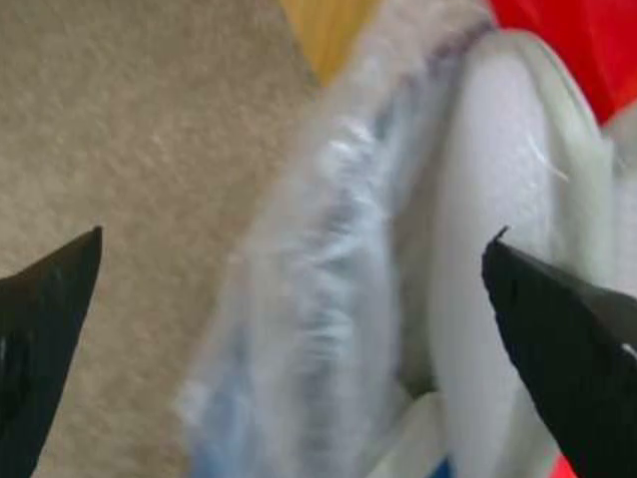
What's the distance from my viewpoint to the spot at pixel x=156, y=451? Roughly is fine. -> 13 in
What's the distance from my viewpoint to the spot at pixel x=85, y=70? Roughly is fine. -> 17 in
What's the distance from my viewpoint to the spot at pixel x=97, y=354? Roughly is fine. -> 14 in
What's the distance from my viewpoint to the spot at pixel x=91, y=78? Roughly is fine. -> 17 in
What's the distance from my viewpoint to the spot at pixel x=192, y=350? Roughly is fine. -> 14 in
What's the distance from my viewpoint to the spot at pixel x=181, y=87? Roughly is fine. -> 17 in
